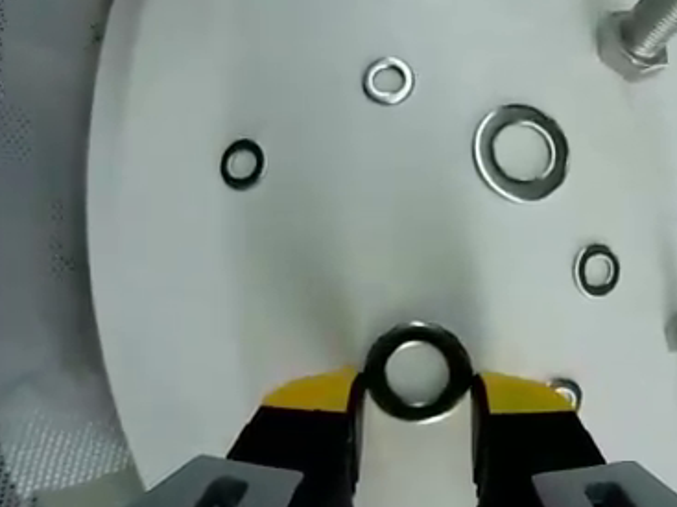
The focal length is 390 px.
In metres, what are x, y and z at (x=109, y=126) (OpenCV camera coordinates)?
(-0.111, -0.055, 0.156)

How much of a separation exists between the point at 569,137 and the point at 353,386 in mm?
111

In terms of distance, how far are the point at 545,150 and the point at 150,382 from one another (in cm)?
17.9

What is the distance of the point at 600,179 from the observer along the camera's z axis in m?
0.116

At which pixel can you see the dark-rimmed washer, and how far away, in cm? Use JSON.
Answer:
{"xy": [415, 332], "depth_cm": 12.6}

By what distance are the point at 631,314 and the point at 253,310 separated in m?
0.136

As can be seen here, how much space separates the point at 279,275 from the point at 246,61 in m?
0.086

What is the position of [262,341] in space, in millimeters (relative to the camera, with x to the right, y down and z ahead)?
(-27, 32, 136)

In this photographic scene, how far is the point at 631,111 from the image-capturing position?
0.113m

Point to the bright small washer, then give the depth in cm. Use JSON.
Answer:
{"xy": [388, 82], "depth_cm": 13.2}

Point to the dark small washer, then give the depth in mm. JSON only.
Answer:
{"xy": [225, 163], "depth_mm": 142}

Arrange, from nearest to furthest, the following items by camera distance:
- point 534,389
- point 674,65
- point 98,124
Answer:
point 534,389, point 674,65, point 98,124

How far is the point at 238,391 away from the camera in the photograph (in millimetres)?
137

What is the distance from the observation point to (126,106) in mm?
154

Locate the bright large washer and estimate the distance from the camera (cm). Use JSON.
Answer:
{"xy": [487, 153], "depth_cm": 12.4}

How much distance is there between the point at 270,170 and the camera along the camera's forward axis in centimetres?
13.8

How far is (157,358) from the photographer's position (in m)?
0.145

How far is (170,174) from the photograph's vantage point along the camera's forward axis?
14.7 centimetres

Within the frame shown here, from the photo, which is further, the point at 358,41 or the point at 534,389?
the point at 358,41

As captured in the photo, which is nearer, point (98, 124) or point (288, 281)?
point (288, 281)

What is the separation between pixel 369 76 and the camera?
0.436 feet
